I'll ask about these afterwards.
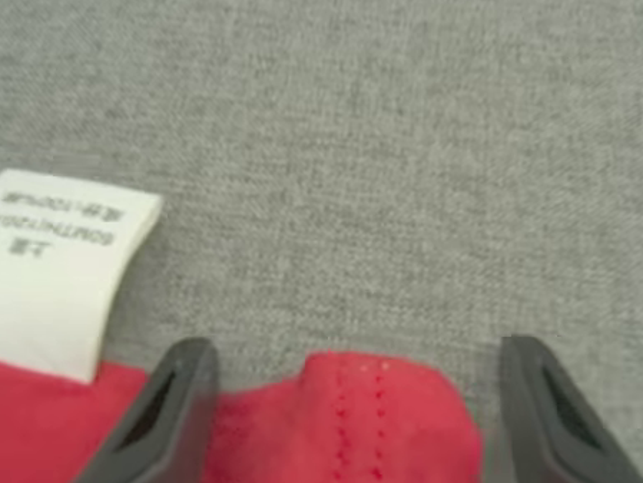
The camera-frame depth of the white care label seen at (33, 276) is 0.097 meters.
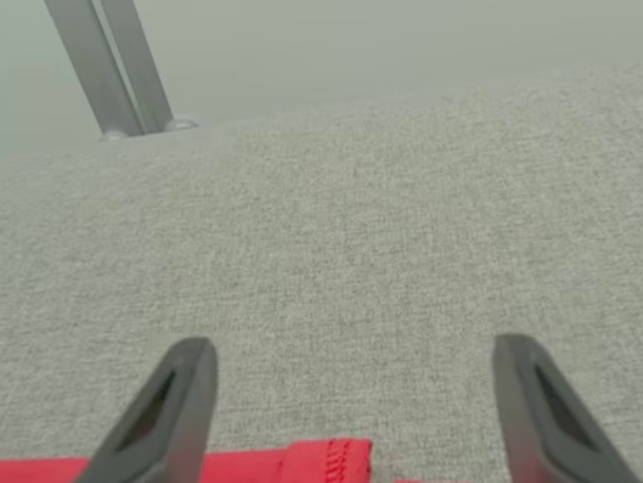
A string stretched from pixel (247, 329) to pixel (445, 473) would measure 0.085 meters.
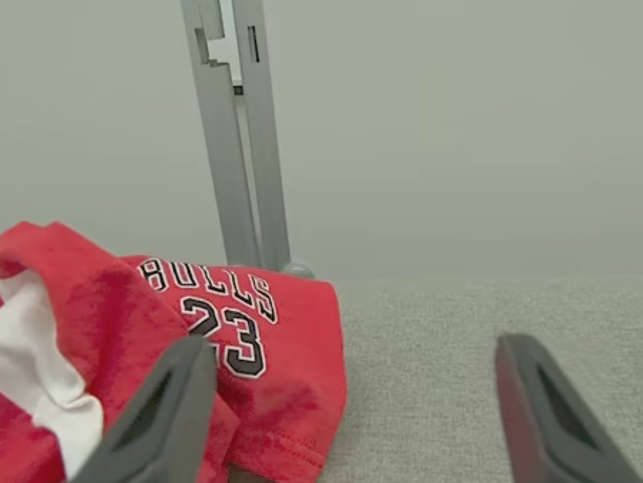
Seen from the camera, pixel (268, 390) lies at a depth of 0.278 meters.
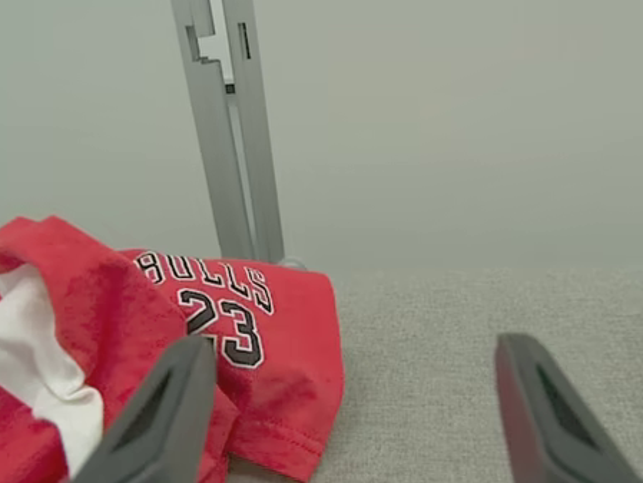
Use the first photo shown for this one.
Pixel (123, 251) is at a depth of 0.100 meters.
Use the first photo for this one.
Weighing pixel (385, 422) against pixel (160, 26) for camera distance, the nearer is pixel (385, 422).
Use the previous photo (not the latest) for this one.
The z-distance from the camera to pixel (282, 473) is 0.281 meters.
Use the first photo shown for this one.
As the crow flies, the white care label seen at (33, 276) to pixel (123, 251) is 0.013 meters.
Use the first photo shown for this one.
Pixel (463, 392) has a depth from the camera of 0.101 meters.
